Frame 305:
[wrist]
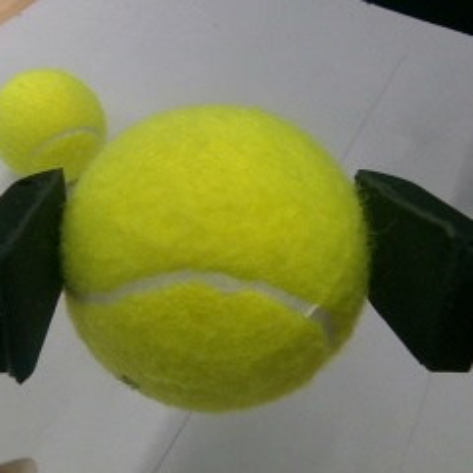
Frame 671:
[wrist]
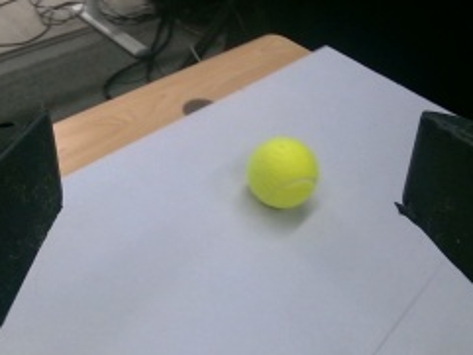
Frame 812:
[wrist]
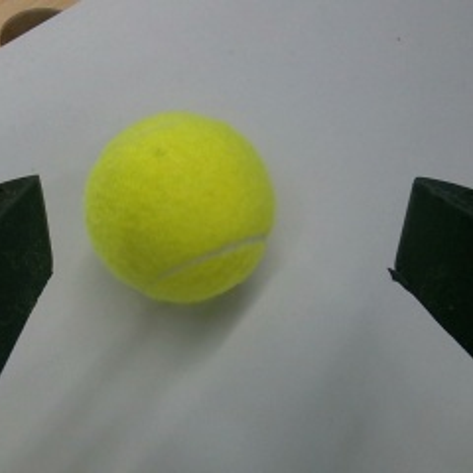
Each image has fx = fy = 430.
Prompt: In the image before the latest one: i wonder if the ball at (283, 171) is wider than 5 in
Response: No.

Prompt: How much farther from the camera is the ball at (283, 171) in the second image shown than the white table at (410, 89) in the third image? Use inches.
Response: 5.3 in.

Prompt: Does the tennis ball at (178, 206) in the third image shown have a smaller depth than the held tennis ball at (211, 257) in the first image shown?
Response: No.

